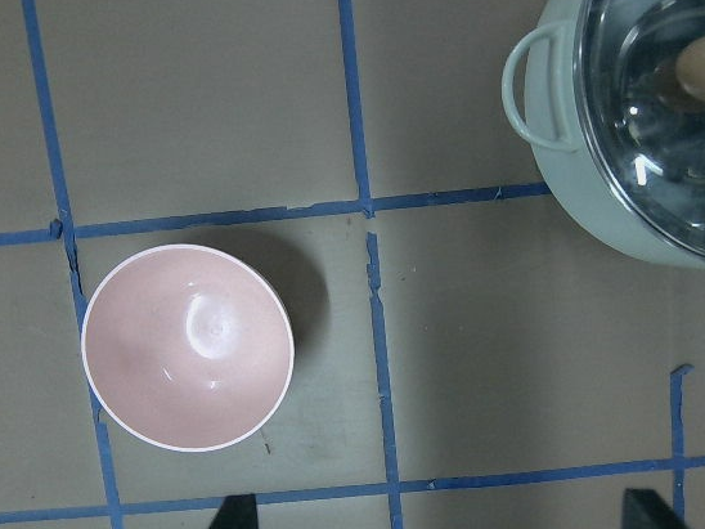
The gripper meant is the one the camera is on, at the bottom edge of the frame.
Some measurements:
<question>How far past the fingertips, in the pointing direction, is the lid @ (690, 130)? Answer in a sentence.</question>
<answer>Along the gripper's pointing direction, the lid @ (690, 130) lies ahead of the fingertips by 263 millimetres.</answer>
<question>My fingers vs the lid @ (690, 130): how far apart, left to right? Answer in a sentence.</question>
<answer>To line the gripper up with the lid @ (690, 130), it needs to move 194 millimetres right.</answer>
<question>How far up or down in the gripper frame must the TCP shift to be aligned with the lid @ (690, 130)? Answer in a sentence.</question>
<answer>Seen from the wrist camera, the lid @ (690, 130) sits off the gripper axis vertically, at 143 millimetres up.</answer>
